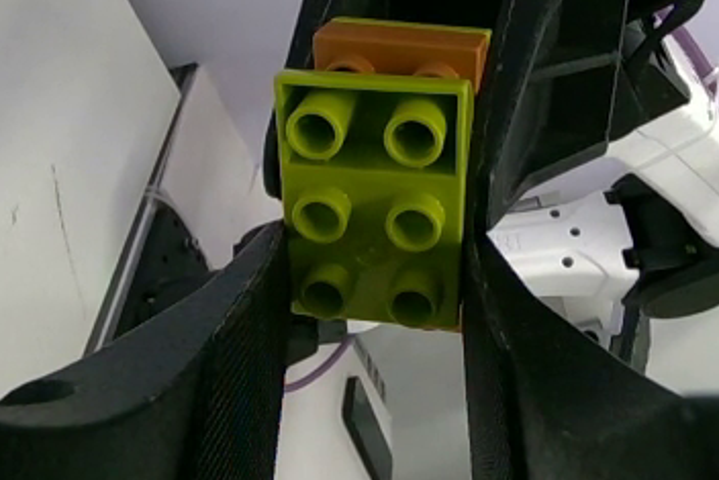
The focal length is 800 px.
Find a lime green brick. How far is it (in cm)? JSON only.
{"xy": [374, 146], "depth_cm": 13.3}
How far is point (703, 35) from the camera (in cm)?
77.3
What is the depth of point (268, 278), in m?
0.12
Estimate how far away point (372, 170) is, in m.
0.13
